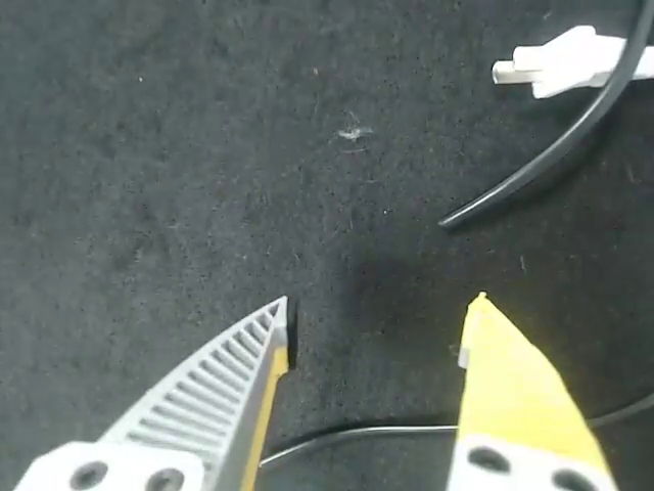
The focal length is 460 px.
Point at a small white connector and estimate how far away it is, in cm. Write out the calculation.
Location: (579, 58)
Edges: (554, 39), (565, 90)
Apparent size = √((565 - 554)² + (90 - 39)²) = 52 px
Actual size ≈ 1.4 cm
Depth = focal length · actual size / apparent size = 460 · 1.4 / 52 = 12.4 cm
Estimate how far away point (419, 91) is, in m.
0.144
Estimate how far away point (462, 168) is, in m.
0.145
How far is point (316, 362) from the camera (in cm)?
15.3
